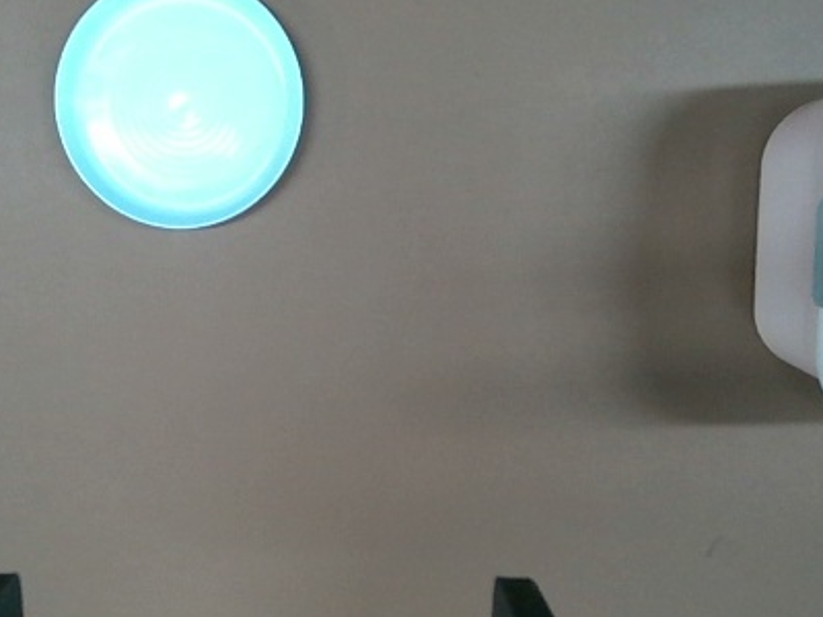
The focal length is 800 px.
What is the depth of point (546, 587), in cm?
65.4
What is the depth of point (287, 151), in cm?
59.2
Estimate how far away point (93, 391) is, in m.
0.644
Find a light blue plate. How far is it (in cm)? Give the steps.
Position in the image: (180, 91)
Edges: (56, 99), (303, 99)
Apparent size = 303 - 56 = 247 px
Physical size: about 18.4 cm
Depth = focal length * physical size / apparent size = 800 * 18.4 / 247 = 59.6 cm
